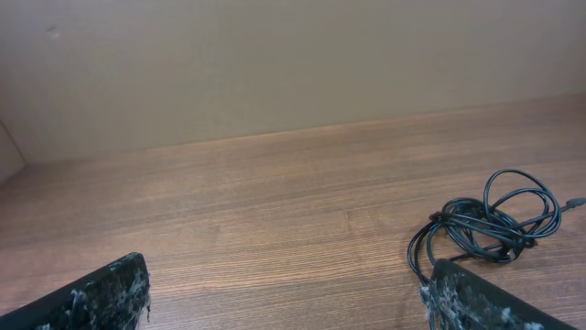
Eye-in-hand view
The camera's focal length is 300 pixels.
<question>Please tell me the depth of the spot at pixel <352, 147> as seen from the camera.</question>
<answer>0.528 m</answer>
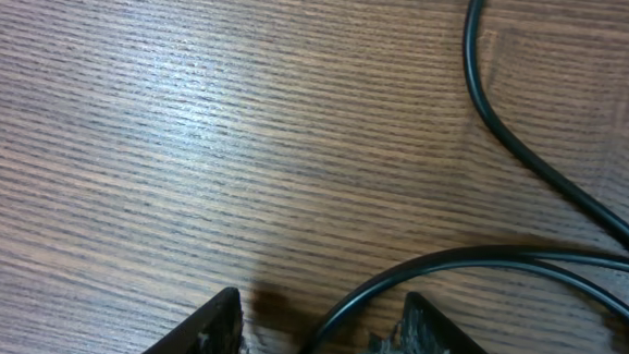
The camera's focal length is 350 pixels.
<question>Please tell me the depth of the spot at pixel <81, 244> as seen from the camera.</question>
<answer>0.111 m</answer>
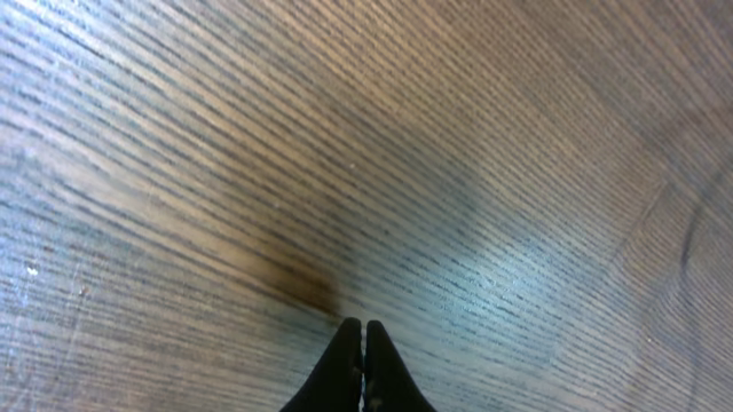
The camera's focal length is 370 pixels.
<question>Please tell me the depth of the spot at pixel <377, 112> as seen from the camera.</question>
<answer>0.094 m</answer>
